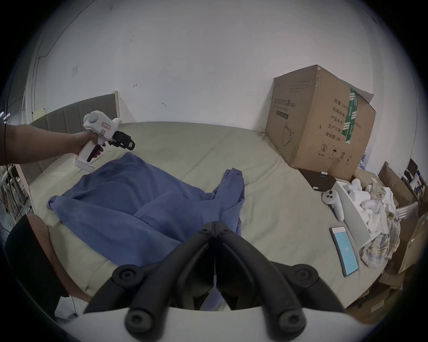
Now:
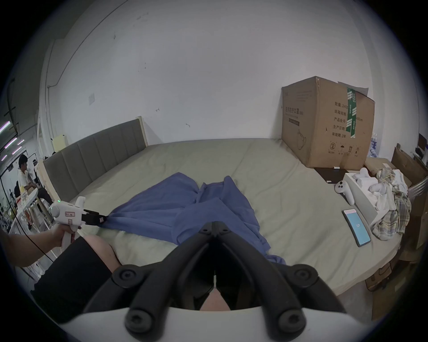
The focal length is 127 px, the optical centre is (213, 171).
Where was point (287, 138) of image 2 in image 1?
[271, 132]
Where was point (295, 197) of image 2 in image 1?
[272, 204]
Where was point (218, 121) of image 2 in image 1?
[197, 103]
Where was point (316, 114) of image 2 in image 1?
[312, 107]
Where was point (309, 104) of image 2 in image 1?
[304, 95]
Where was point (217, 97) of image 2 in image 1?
[201, 77]
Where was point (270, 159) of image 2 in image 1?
[248, 151]
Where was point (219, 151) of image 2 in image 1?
[190, 135]
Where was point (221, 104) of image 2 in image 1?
[203, 85]
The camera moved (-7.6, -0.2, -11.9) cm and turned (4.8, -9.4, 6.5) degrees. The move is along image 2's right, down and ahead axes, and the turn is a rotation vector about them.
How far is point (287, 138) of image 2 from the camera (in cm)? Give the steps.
In image 1: (271, 132)
Lens distortion: too large to triangulate
Depth ≈ 93.3 cm
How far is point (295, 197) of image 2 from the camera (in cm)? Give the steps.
In image 1: (272, 204)
Lens distortion: too large to triangulate
Depth ≈ 41.0 cm
